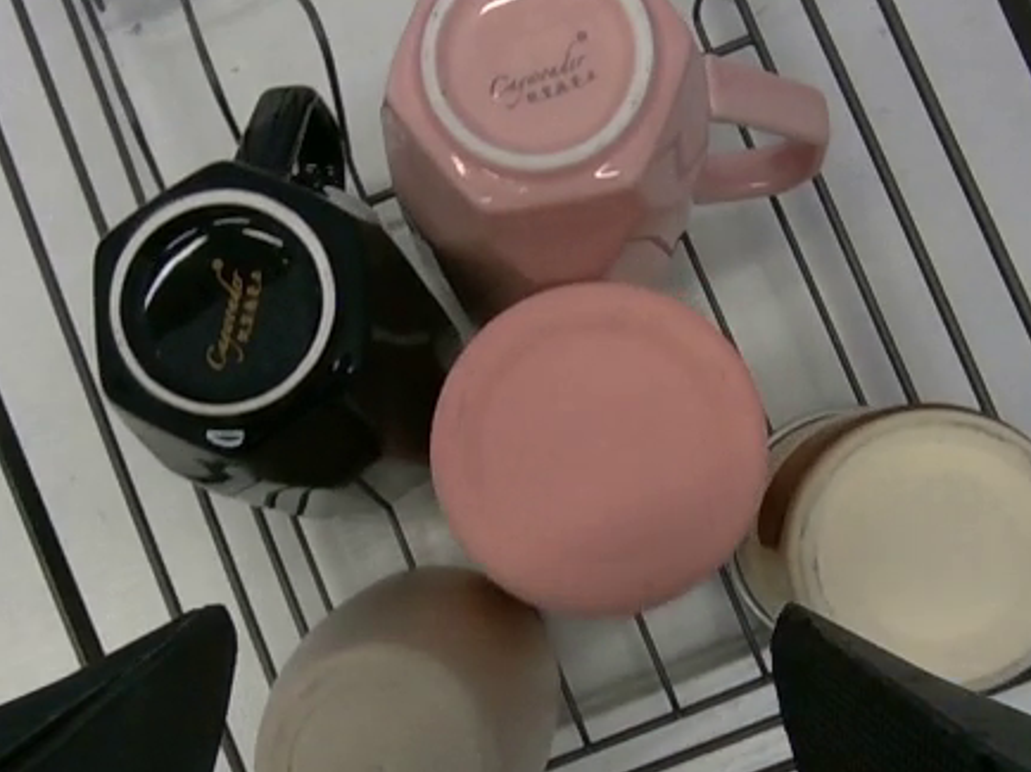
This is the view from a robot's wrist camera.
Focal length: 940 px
Operator: The black mug seen at (231,345): which way does the cream cup seen at (927,540) have to move to get there, right or left?
A) right
B) left
Robot: B) left
Operator: The tan cup seen at (405,732) is the target. Which way does the cream cup seen at (927,540) have to move in the image to reach it, right or left?
A) left
B) right
Robot: A) left
Operator: Which direction in the image, down or up, should the cream cup seen at (927,540) be moved toward the pink handled mug seen at (547,96)?
A) down
B) up
Robot: B) up
Operator: hey, in this photo is the salmon-pink tumbler on the left or right side of the black mug seen at (231,345)?
A) right
B) left
Robot: A) right
Operator: Would a person carrying the cream cup seen at (927,540) over to the pink handled mug seen at (547,96) have to move it toward the right or the left side of the photo?
A) right
B) left
Robot: B) left
Operator: Fingers open to 0.02 metres. Is the salmon-pink tumbler too wide for them?
A) No
B) Yes
Robot: B) Yes
Operator: The cream cup seen at (927,540) stays where it is. Does the tan cup seen at (405,732) need to move up or down in the image to get there?
A) up
B) down
Robot: A) up
